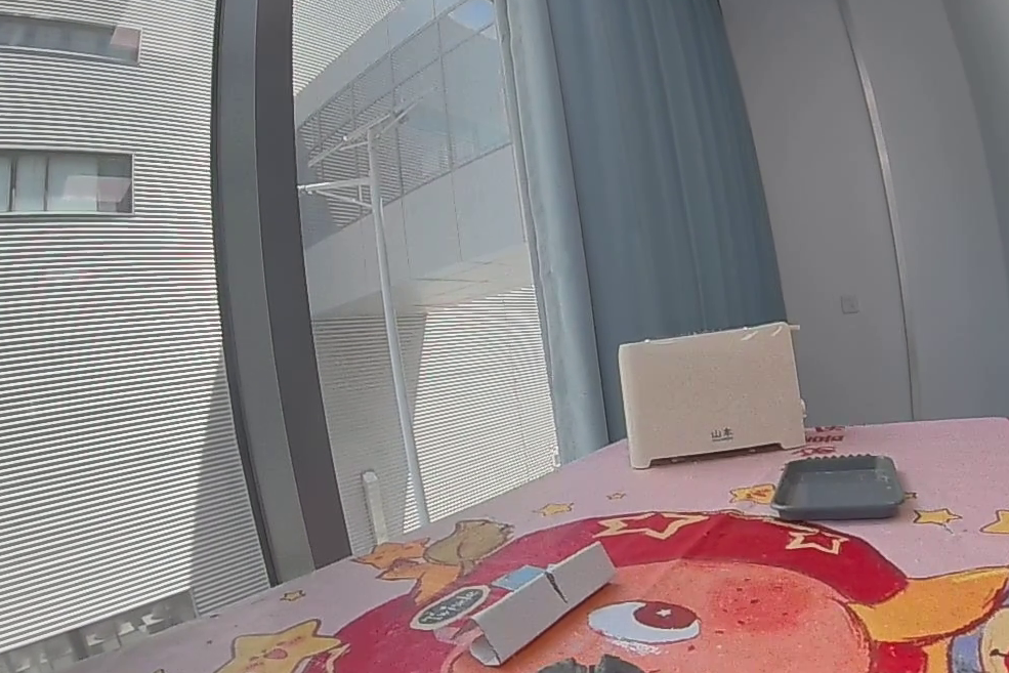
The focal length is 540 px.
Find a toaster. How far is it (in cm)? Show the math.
Position in the image: (711, 392)
Endpoints: (625, 407), (798, 383)
Size in pixels = sqrt((798 - 625)^2 + (407 - 383)^2) = 175 px
Physical size ≈ 22.0 cm
Depth = focal length * physical size / size in pixels = 540 * 22.0 / 175 = 67.9 cm
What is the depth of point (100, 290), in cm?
58.0
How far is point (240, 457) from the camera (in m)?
0.75
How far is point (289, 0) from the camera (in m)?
0.66
